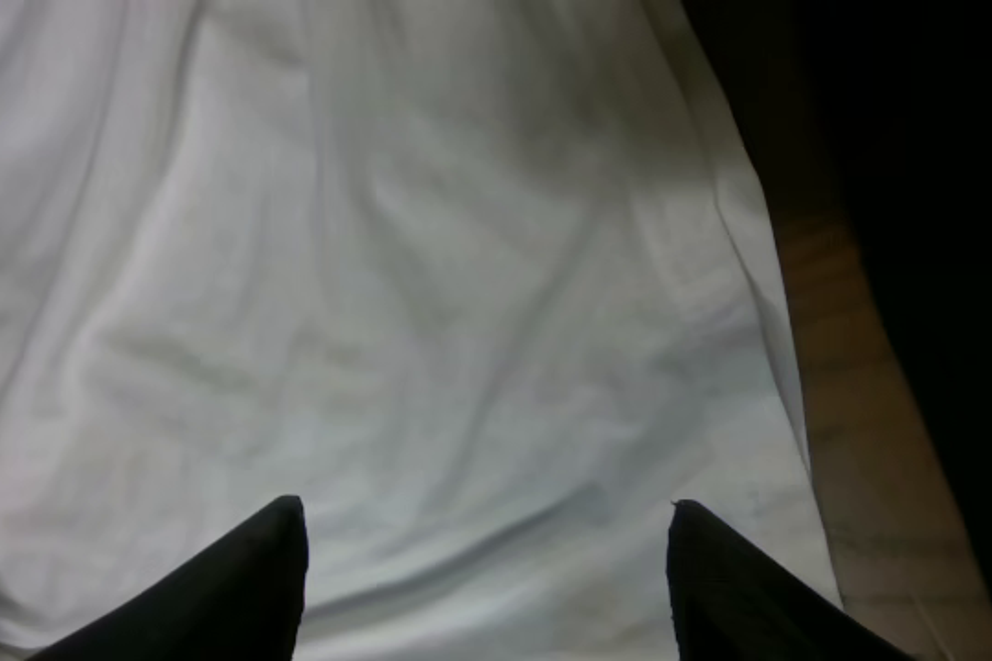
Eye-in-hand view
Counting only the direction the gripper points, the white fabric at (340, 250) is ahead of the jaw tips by 5 inches.
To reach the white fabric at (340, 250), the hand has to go left.
